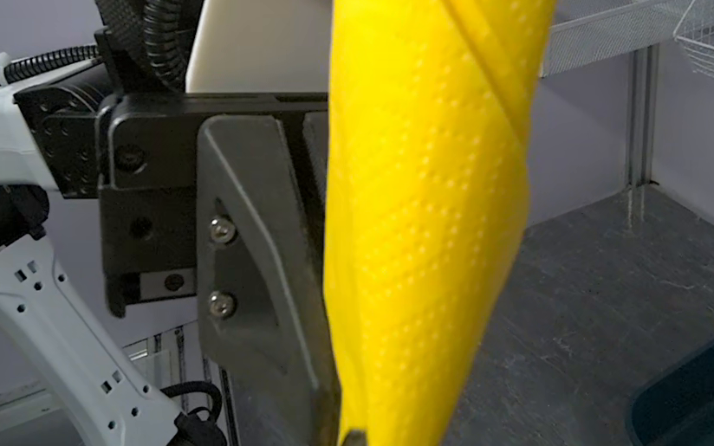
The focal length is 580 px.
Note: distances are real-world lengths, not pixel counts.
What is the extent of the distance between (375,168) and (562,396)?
2.171 ft

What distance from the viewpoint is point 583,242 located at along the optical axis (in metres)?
0.863

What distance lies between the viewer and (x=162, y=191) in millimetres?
178

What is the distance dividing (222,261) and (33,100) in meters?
0.214

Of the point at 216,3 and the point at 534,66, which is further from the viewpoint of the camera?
the point at 216,3

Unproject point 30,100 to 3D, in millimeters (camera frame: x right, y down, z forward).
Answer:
(-173, -63, 312)

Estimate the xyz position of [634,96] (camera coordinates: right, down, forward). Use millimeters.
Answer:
(455, -196, 916)

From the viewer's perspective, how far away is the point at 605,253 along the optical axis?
836mm

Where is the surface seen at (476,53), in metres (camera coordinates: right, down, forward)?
(0.013, -0.018, 0.062)

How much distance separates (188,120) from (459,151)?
11.3cm

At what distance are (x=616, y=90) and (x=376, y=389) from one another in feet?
3.122

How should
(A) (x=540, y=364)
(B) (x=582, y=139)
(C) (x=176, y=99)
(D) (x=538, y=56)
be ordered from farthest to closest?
1. (B) (x=582, y=139)
2. (A) (x=540, y=364)
3. (C) (x=176, y=99)
4. (D) (x=538, y=56)

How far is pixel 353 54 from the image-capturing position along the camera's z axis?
0.070 m

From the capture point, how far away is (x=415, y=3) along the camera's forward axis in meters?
0.062

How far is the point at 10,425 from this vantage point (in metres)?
0.774

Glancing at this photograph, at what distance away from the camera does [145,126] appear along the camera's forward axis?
16.0cm

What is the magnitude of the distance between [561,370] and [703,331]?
0.179 metres

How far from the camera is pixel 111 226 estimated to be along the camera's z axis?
179mm

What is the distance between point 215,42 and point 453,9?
11.3 cm

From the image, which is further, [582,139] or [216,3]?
[582,139]

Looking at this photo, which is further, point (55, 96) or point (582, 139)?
point (582, 139)

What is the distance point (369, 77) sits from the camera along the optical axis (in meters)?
0.069

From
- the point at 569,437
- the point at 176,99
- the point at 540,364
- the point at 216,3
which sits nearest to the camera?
the point at 216,3
